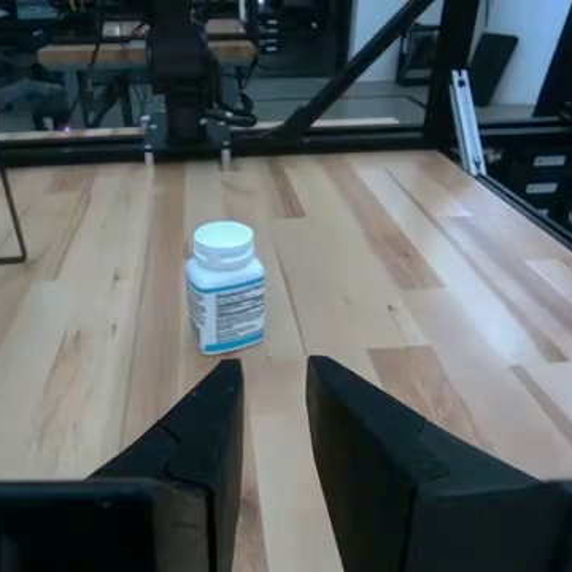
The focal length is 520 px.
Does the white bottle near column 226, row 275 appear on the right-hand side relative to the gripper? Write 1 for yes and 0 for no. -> 0
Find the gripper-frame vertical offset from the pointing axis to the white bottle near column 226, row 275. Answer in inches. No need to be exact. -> 2 inches down
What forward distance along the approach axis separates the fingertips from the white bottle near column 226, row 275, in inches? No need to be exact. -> around 9 inches
